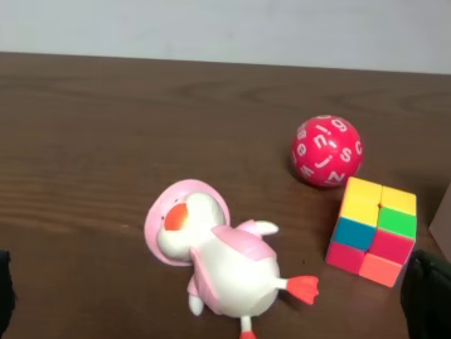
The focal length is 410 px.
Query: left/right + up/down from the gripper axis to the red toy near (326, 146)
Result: 10 centimetres right, then 9 centimetres down
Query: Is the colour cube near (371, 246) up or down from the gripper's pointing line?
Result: down
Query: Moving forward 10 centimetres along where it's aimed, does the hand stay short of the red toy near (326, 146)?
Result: yes
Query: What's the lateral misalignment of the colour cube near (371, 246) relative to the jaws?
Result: 12 centimetres right
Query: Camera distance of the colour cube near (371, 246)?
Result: 28 centimetres
